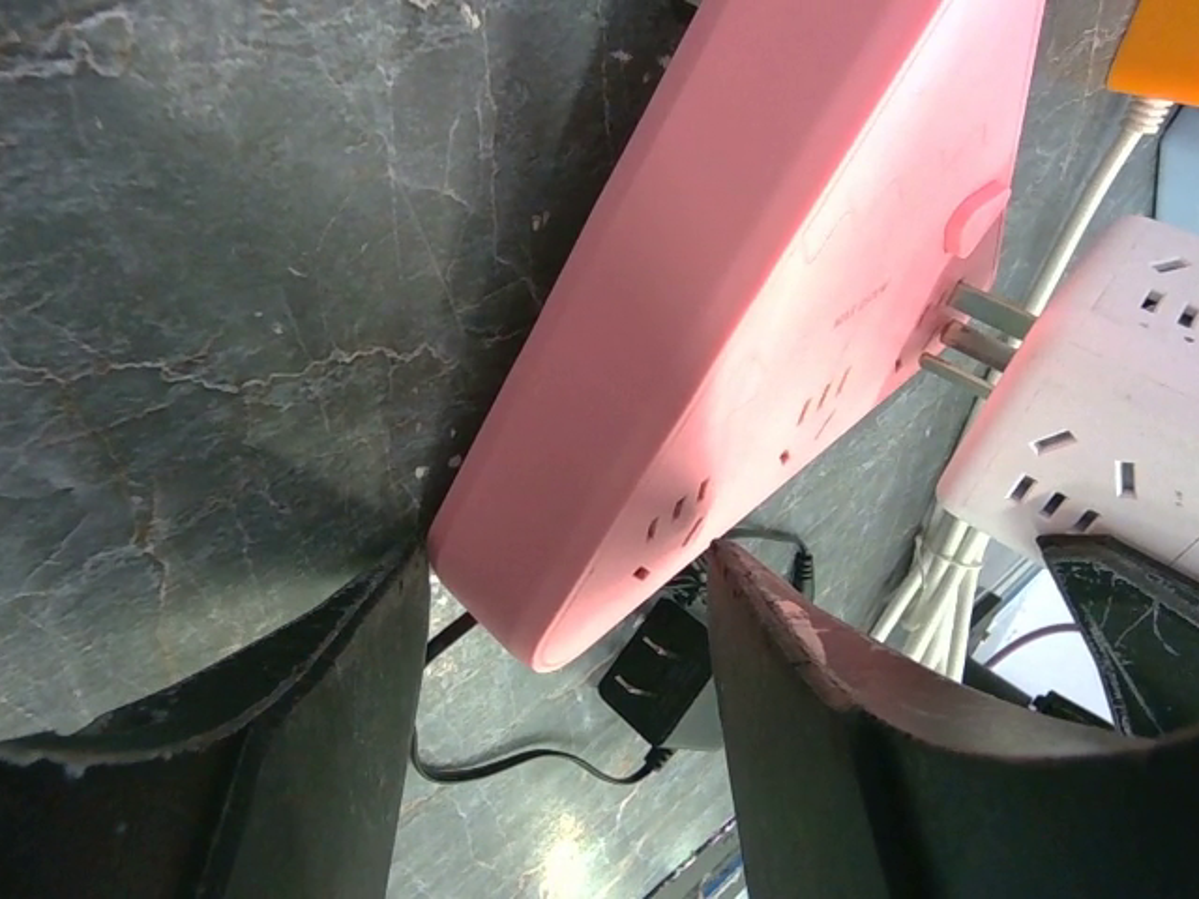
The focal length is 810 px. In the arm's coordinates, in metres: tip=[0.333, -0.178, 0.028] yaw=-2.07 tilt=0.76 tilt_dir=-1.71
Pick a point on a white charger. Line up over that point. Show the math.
White charger: pixel (1160, 435)
Going straight down, the gripper lands at: (564, 553)
Gap right in the image ≈ 0.086 m
Gap up in the image ≈ 0.020 m
Image right, in the arm's axes = (cos(yaw), sin(yaw)) = (cos(-2.07), sin(-2.07)) = (-0.479, -0.878)
Image up, in the arm's axes = (-sin(yaw), cos(yaw)) = (0.878, -0.479)
Move = gap right * image right + gap up * image up = 0.086 * (-0.479, -0.878) + 0.020 * (0.878, -0.479) = (-0.024, -0.085) m
Goal = tip + move = (0.333, -0.178) + (-0.024, -0.085) = (0.309, -0.263) m
Distance to move = sqrt((-0.024)^2 + (-0.085)^2) = 0.088 m
Lined up before the move (within 0.02 m)? 0.088 >= 0.02, so no
